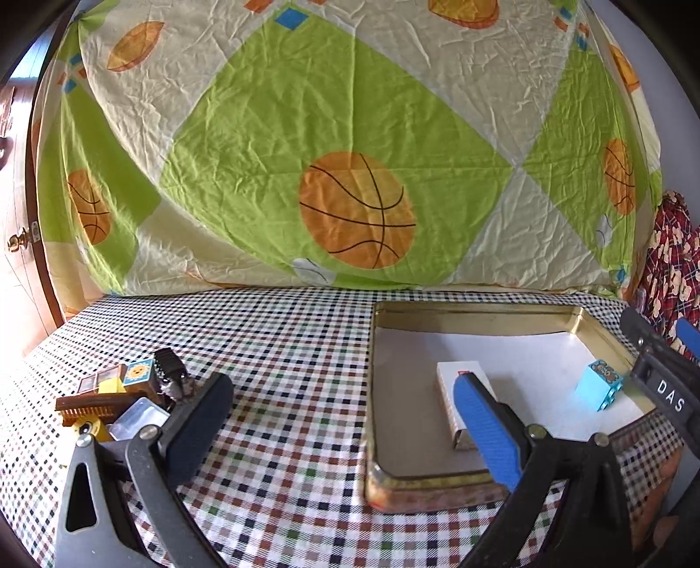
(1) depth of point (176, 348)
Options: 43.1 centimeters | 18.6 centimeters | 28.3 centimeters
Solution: 28.3 centimeters
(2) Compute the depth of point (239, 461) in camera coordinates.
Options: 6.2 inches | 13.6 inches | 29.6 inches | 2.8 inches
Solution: 6.2 inches
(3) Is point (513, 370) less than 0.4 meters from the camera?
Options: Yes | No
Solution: Yes
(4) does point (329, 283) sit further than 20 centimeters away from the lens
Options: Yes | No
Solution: Yes
